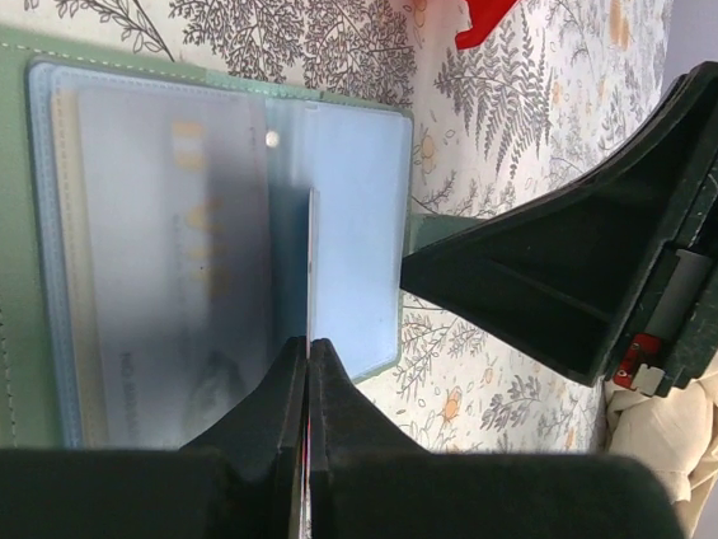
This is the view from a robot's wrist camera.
The range from the camera to the spot at pixel (552, 207) is 18.3 cm.
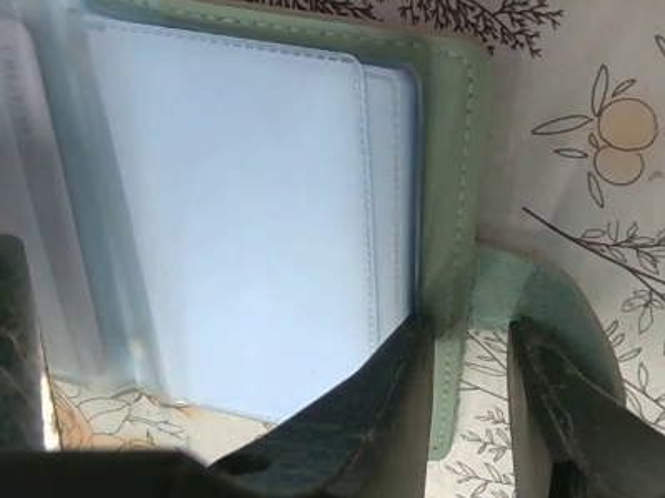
The range from the camera to the spot at pixel (627, 219) is 12.5 cm.
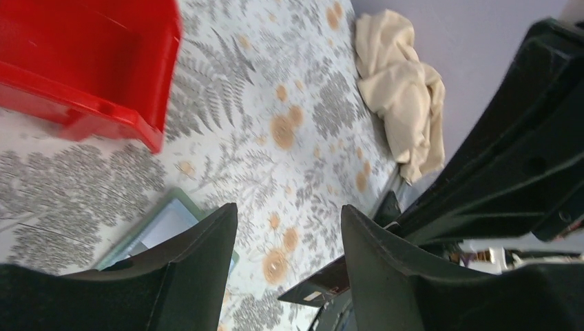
The range from the camera to the spot at pixel (237, 87) is 35.0 cm.
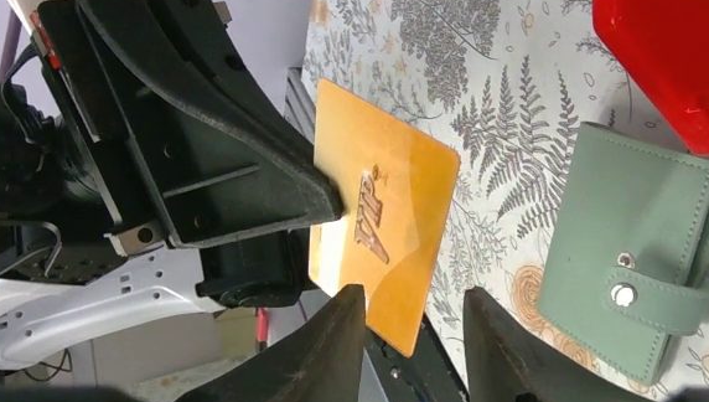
The range from the camera to the spot at pixel (290, 133) is 19.2 cm.
